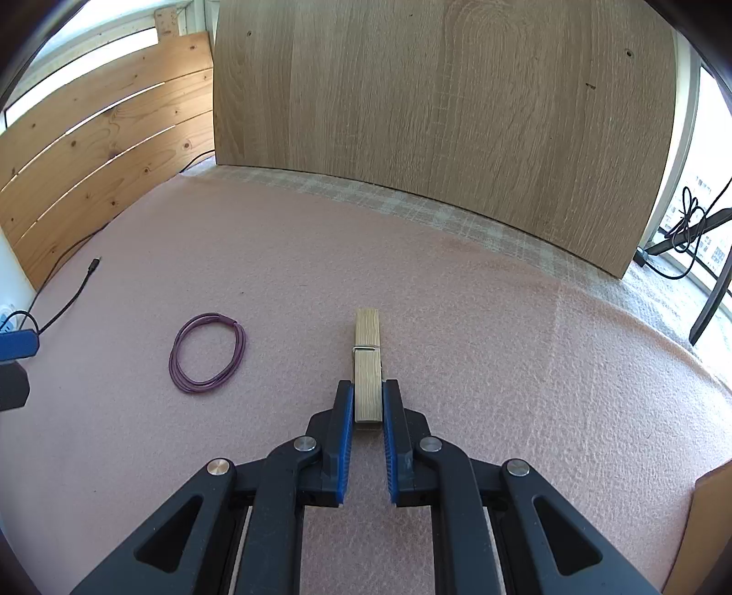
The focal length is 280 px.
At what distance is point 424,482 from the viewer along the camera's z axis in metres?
0.067

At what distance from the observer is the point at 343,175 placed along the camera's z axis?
274 millimetres

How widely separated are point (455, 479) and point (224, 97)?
475 millimetres

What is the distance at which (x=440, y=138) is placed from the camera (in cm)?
20.4

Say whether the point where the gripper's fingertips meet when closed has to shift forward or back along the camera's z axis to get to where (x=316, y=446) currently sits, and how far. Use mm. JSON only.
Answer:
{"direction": "back", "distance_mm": 52}

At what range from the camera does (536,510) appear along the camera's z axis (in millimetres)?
51

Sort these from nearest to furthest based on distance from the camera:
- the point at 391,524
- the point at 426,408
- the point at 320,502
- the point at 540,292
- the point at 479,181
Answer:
1. the point at 320,502
2. the point at 391,524
3. the point at 426,408
4. the point at 540,292
5. the point at 479,181

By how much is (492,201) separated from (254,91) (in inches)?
12.46

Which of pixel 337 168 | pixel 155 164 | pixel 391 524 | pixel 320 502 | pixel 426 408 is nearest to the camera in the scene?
pixel 320 502

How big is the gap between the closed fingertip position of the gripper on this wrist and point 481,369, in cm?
5.8

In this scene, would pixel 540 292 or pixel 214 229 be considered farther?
pixel 214 229

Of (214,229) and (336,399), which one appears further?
(214,229)

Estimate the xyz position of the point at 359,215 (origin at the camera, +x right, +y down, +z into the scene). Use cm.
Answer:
(-0.6, -8.5, 22.4)

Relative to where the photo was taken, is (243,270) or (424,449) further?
(243,270)

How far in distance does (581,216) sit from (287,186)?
11.34 inches

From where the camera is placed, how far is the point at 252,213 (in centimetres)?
23.7

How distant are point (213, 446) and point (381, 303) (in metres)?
0.119

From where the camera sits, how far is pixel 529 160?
176mm

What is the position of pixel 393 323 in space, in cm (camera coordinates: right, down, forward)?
(1.4, 0.3, 15.3)

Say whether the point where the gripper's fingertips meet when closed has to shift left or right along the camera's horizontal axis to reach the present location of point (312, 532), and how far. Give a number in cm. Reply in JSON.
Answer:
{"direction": "left", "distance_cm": 2.3}

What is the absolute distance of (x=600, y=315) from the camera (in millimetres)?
152

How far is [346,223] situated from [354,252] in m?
0.040

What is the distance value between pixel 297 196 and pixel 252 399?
0.205m

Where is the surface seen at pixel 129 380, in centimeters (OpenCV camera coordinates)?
(-15.1, 3.9, 12.9)

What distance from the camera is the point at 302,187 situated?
0.267 m

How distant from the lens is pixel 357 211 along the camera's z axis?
23.0 centimetres

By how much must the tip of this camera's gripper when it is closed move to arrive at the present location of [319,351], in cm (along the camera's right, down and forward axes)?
(-2.6, -1.9, 1.4)
